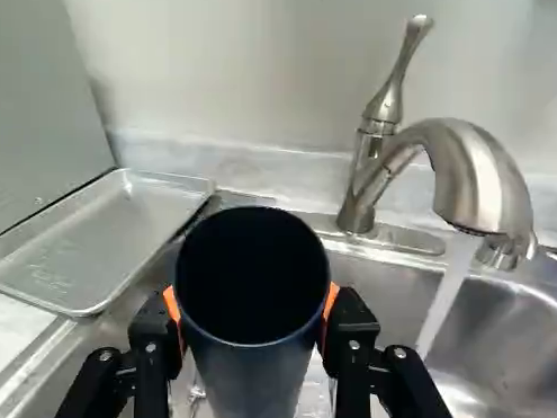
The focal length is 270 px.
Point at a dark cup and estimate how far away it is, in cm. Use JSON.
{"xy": [253, 268], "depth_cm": 18.2}
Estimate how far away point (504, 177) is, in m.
0.15
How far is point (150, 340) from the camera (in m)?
0.12
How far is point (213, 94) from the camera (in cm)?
47.6
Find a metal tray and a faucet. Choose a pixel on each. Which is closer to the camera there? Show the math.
Metal tray: at (65, 260), depth: about 37.5 cm
Faucet: at (481, 189), depth: about 15.8 cm
Compare the depths: 15.8 < 37.5
Answer: faucet
